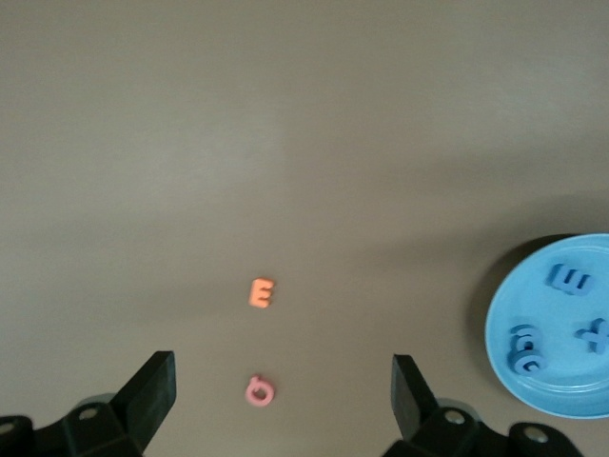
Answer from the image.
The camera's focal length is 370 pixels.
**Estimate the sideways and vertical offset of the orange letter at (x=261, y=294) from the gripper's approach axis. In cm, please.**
4.2cm left and 2.9cm down

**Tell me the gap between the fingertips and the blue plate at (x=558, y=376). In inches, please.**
15.0in

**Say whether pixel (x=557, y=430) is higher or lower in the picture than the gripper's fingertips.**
lower

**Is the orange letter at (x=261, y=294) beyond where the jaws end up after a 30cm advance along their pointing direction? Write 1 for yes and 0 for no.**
0

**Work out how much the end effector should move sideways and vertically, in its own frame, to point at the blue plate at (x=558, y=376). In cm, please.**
28.3cm right and 11.5cm down

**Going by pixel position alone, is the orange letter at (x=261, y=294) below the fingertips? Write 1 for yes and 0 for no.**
0

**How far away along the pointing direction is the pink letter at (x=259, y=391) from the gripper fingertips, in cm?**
26.6cm

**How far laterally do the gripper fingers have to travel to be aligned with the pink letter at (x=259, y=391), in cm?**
4.8cm left

